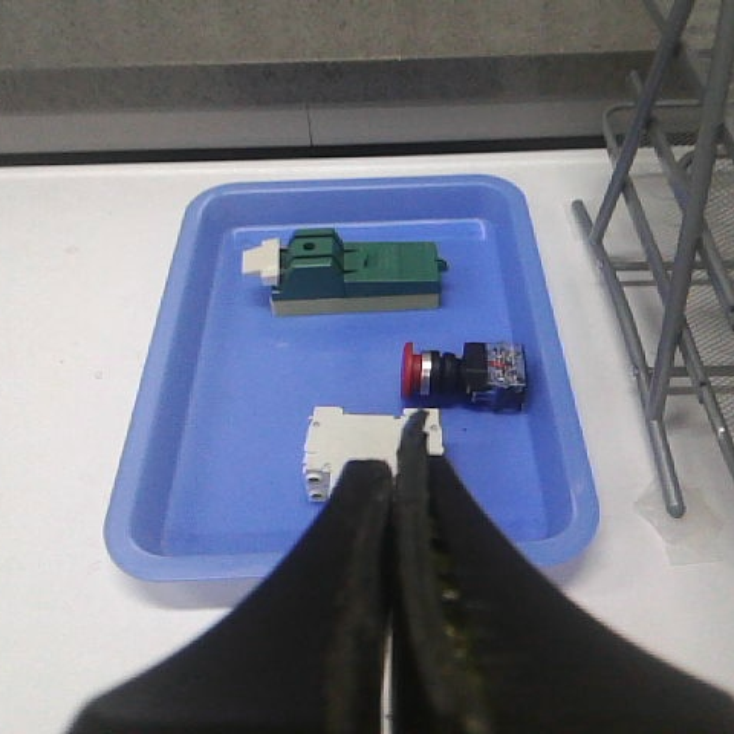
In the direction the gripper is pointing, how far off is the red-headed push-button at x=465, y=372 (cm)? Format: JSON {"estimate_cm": 32.0}
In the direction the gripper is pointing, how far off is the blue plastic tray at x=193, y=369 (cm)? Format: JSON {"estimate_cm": 35.7}
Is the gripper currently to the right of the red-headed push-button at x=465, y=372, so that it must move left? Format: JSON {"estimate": false}
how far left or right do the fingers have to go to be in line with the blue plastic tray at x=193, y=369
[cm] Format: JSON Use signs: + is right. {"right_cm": -12.6}
